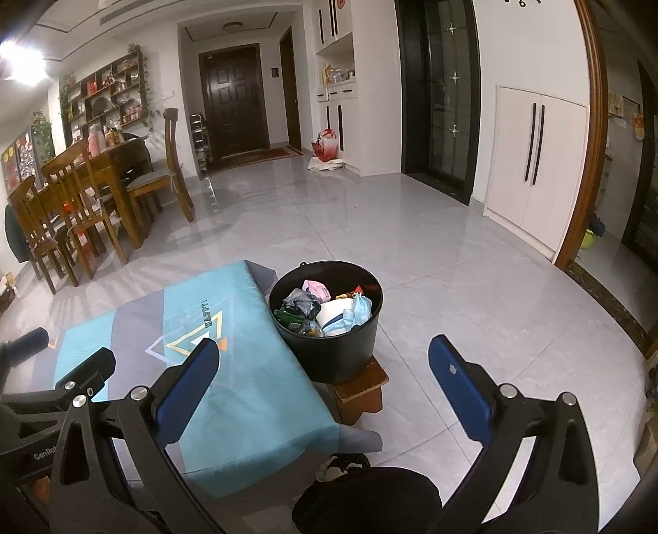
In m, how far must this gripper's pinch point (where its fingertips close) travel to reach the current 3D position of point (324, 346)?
0.314

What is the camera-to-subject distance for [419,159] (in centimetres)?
230.4

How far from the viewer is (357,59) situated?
1.642 metres

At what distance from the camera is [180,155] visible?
2647mm

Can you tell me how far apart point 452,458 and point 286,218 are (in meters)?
1.569

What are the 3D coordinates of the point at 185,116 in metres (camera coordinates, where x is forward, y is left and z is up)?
(2.397, 1.774, 1.891)

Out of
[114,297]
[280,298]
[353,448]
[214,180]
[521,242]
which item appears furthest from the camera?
[214,180]

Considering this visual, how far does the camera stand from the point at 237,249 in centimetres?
138.0

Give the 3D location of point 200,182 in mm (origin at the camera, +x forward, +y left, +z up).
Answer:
(2750, 1565, 1064)

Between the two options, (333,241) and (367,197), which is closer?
(333,241)

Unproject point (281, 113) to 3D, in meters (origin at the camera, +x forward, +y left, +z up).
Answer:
(3.991, 0.829, 2.840)

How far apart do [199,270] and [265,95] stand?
3.986 m

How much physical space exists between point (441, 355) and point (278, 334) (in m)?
0.405

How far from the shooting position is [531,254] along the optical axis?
45.94 inches

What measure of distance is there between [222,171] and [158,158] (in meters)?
0.927

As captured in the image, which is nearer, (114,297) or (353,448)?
(353,448)

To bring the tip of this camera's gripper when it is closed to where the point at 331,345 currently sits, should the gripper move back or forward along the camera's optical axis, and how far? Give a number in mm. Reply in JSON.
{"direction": "forward", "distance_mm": 297}

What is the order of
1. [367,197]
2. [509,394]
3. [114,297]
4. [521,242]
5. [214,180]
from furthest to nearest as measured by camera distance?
[214,180] → [367,197] → [521,242] → [114,297] → [509,394]

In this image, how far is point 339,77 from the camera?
211.2cm

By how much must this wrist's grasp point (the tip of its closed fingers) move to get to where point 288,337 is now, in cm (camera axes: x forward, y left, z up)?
(31.4, 7.1, -8.8)

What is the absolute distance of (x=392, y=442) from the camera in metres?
0.543

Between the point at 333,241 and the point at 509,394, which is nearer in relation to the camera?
the point at 509,394

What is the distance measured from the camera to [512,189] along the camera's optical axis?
49.17 inches

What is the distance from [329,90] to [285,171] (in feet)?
3.536

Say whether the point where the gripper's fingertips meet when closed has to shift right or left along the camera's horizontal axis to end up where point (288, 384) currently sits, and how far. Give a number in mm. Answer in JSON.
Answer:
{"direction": "left", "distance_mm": 65}

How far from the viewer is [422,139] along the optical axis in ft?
7.173

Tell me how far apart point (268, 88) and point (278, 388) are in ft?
15.809
